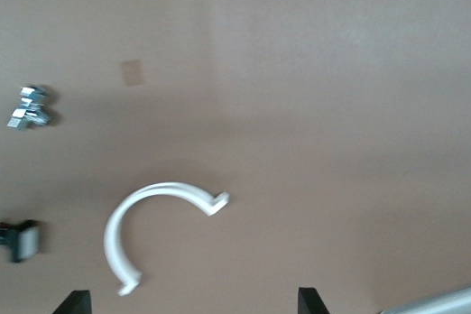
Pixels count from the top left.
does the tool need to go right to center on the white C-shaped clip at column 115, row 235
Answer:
No.
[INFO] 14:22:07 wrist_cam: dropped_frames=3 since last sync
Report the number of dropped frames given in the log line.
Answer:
The log line gives 3 dropped frames.
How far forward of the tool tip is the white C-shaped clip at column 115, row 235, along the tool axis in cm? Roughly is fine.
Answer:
30
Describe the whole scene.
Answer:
A plain brownish surface holds a white curved piece shaped like a C, with a shiny silver object at the upper left and a black and pale grey object at the left edge. Part of a pale grey object shows in the bottom right corner. Two dark gripper tips poke in from the bottom edge.
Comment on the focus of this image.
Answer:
Soft and slightly blurry
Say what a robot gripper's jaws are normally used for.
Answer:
Grasping and holding objects
